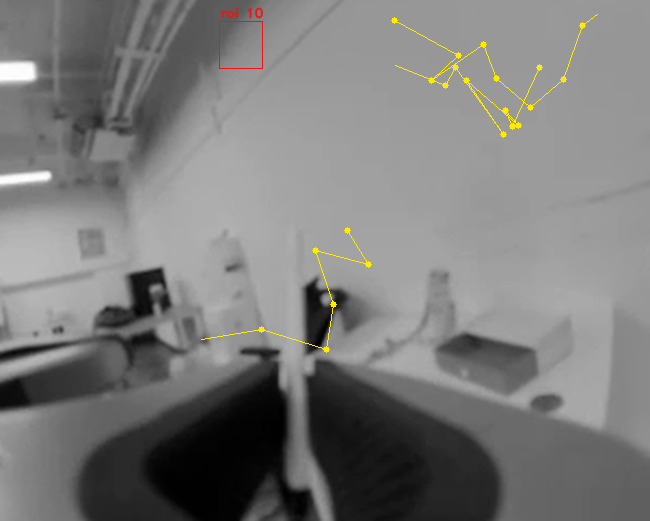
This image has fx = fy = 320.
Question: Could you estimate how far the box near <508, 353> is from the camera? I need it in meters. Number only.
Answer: 0.76

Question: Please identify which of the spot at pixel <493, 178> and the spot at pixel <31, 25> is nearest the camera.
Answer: spot at pixel <493, 178>

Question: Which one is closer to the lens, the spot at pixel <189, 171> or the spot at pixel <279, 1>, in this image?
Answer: spot at pixel <279, 1>

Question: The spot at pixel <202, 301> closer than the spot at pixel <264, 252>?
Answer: No.

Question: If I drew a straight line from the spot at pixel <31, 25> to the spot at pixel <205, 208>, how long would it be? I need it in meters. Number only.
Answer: 2.56

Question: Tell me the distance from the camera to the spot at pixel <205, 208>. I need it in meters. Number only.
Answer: 2.67

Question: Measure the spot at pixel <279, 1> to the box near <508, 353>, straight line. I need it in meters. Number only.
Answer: 1.90

